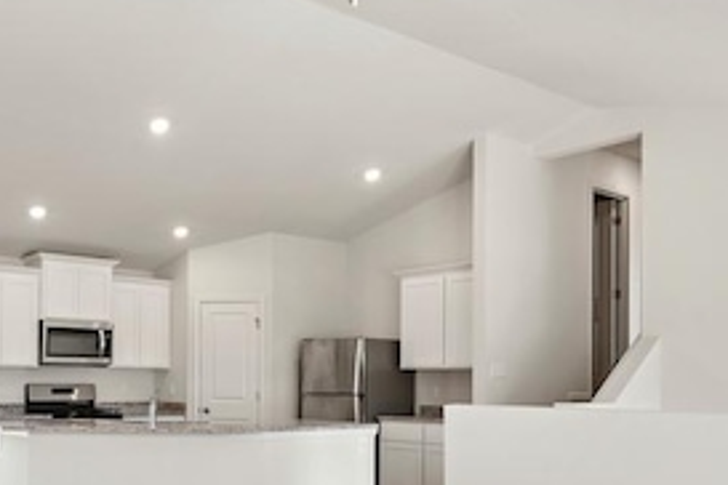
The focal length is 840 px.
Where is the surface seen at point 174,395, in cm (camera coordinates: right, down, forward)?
(-190, 153, 819)

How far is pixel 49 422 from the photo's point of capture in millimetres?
5783

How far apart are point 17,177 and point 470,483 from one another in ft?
12.3

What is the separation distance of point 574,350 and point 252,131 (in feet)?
10.7

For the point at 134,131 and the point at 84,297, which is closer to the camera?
the point at 134,131

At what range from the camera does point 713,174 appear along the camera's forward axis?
5.90 metres

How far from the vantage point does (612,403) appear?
5.45 metres

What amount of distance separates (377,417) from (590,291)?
2102 mm

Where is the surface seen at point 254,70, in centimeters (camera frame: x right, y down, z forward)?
(-68, -102, 518)

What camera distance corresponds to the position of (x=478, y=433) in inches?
199

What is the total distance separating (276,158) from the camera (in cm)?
645

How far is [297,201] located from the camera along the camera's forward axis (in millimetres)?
7350

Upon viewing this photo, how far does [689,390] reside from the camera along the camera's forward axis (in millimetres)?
5802

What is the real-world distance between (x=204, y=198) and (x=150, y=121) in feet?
4.85

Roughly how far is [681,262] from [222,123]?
3107 millimetres

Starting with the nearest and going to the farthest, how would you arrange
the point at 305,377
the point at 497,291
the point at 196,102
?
1. the point at 196,102
2. the point at 497,291
3. the point at 305,377

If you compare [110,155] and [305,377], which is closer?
[110,155]

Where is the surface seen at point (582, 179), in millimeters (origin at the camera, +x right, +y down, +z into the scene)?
(1758, -485, 7664)

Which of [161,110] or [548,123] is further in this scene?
[548,123]

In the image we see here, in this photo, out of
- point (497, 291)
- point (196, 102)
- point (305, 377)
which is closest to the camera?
point (196, 102)

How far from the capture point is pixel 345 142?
254 inches

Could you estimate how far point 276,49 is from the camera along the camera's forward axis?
16.5ft

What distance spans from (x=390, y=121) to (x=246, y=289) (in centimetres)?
252
